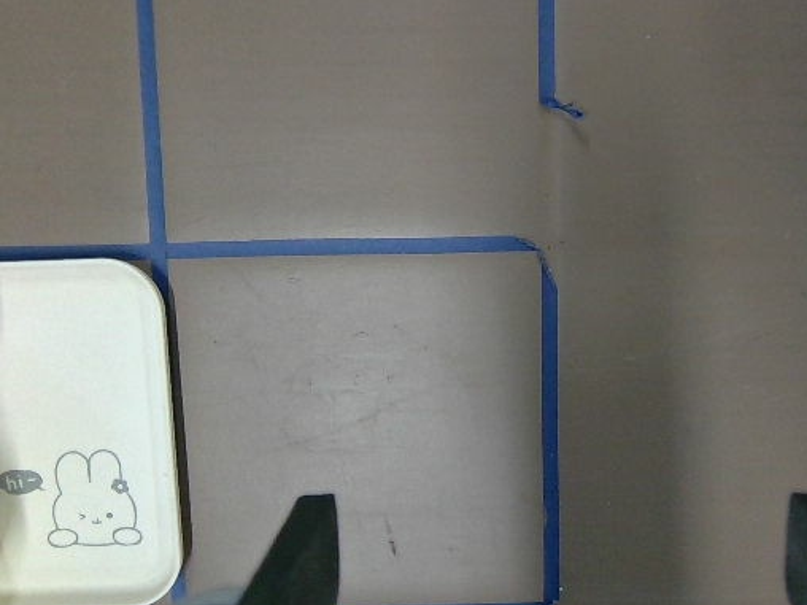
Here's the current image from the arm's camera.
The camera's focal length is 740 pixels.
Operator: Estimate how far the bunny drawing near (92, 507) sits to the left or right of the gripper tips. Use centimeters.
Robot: My estimate is 28.1 cm to the left.
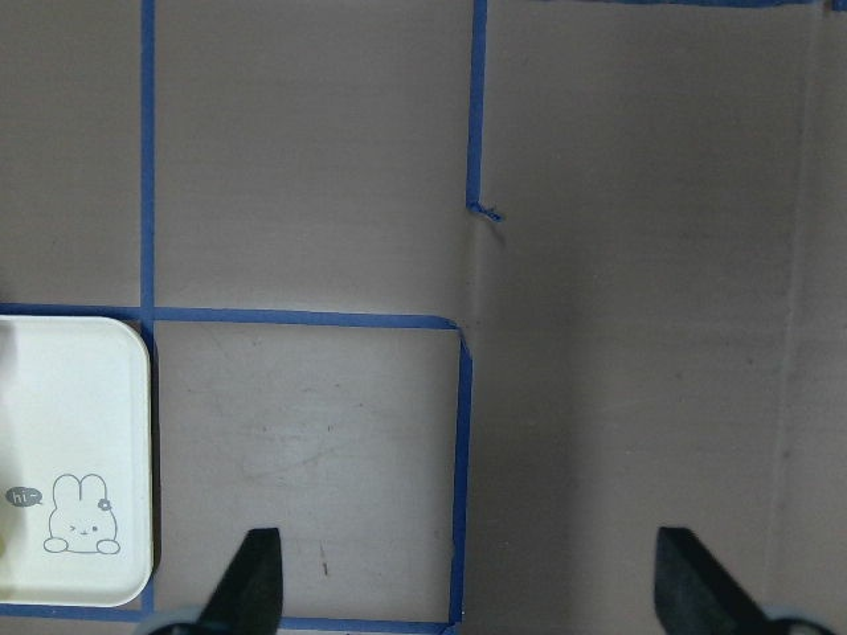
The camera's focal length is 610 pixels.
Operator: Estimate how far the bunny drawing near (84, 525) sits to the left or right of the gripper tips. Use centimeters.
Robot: My estimate is 28.1 cm to the left.
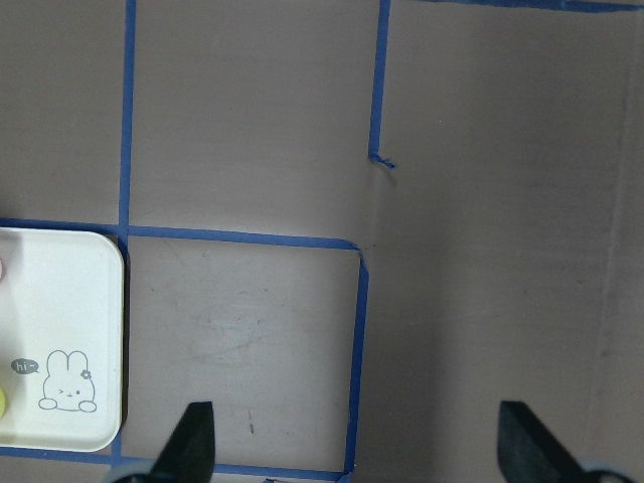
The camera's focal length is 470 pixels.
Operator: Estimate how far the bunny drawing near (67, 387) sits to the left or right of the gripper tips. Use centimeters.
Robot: My estimate is 27.7 cm to the left.
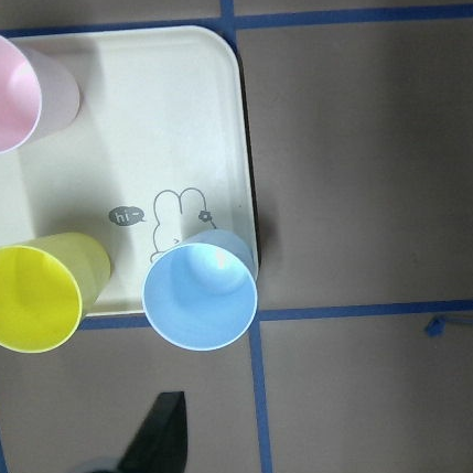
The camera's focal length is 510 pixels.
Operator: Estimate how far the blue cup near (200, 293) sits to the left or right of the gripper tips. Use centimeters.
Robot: My estimate is 10.1 cm to the left.
